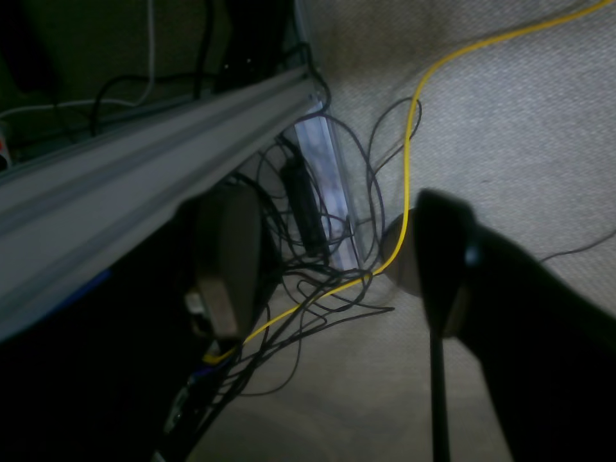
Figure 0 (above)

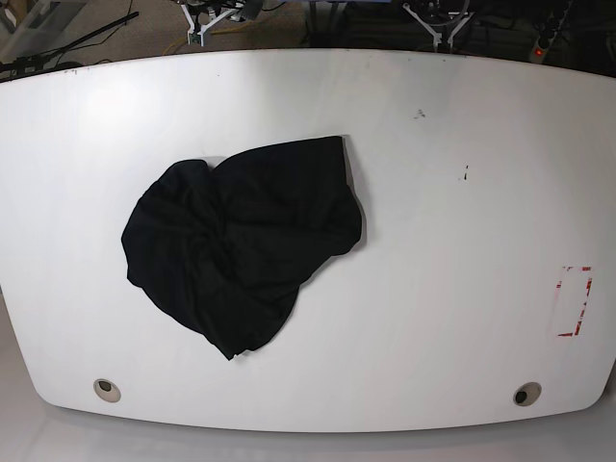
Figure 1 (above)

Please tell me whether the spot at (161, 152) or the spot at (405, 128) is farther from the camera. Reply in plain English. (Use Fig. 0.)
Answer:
I think the spot at (405, 128).
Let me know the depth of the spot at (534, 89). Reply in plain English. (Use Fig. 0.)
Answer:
The spot at (534, 89) sits about 24.2 inches away.
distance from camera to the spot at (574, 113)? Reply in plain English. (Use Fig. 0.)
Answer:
It's about 24.1 inches away.
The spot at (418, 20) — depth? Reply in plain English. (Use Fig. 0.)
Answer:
It's roughly 24.5 inches from the lens.
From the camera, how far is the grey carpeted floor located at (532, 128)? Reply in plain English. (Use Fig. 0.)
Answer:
Its depth is about 25.3 inches.
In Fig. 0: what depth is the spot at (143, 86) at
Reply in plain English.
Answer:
It's about 34.5 inches away.
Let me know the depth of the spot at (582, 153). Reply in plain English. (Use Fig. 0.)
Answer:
About 25.0 inches from the camera.
